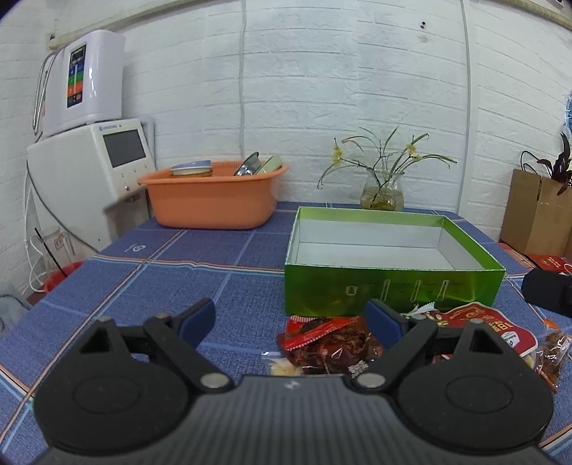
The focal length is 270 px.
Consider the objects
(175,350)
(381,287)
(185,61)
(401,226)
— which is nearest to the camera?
(175,350)

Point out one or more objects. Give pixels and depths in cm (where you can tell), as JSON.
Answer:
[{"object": "small clear-wrapped snack", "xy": [551, 354]}, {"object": "blue checked tablecloth", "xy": [161, 282], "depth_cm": 34.7}]

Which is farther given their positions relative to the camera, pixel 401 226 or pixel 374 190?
pixel 374 190

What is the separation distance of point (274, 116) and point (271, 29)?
10.30 inches

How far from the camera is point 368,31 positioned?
539mm

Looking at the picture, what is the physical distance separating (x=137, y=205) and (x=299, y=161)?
48.9 cm

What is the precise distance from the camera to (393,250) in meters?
0.448

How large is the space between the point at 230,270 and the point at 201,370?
331 mm

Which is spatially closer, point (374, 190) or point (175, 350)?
point (175, 350)

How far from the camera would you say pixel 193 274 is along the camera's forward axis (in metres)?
0.369

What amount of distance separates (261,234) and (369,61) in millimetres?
534

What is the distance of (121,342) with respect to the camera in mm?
69

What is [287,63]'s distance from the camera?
60.0 cm

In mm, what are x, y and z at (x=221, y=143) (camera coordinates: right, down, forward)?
(-209, -267, 701)

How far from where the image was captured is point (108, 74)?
0.490 m

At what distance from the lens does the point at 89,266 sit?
1.213 ft

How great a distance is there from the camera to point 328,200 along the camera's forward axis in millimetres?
738

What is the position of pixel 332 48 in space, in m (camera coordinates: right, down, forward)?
(0.098, -0.503, 0.572)
